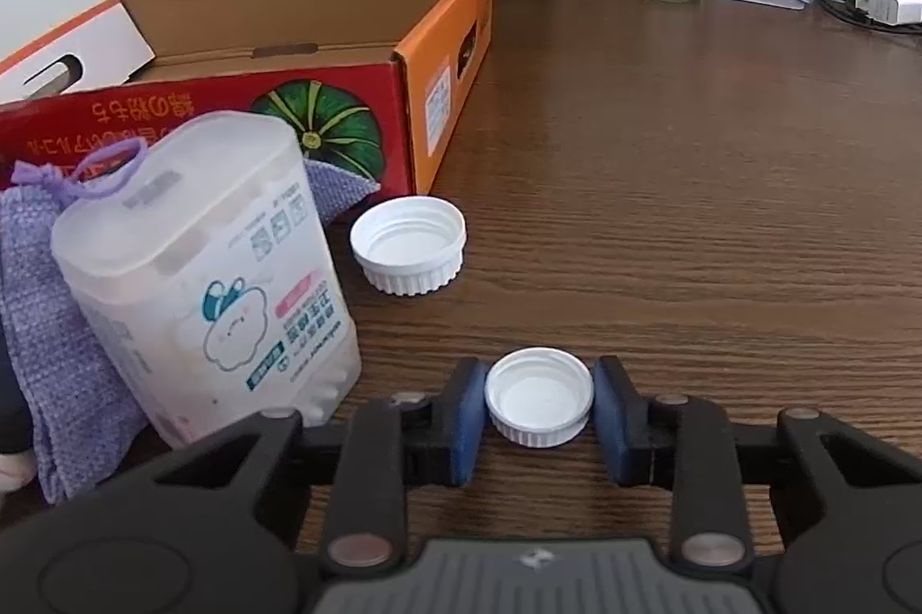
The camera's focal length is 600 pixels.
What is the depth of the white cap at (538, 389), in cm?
15.4
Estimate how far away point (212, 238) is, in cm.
11.0
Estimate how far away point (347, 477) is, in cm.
7.0
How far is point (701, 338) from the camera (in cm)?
18.8
